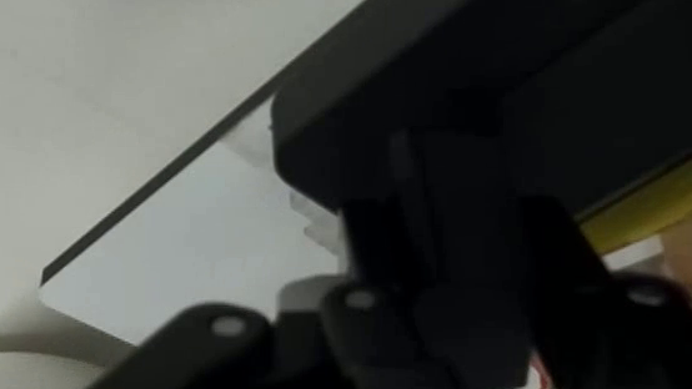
Q1. Which is closest to the camera between the spot at (170, 374) and the spot at (286, 38)?
A1. the spot at (170, 374)

Q2. Tell me how far it is between the spot at (170, 374) and the spot at (531, 151). Measure in inches.
A2. about 3.6 in

Q3. Which lies at the greater depth: the spot at (374, 168) or the spot at (120, 57)?
A3. the spot at (120, 57)

Q4. Distance of the spot at (96, 84) from the lens? Measure in inches.
A4. about 8.4 in

Q5. How far off is the spot at (531, 151) from whoever took this picture? Measure in inches.
A5. about 6.9 in

Q6. If you measured straight from the spot at (321, 262) to the spot at (96, 84) with a ruler, what would you get? Measure in inches.
A6. about 2.8 in

Q7. Based on this photo, what's the distance between the spot at (374, 168) and the spot at (286, 38)? Measure in inches.
A7. about 2.1 in

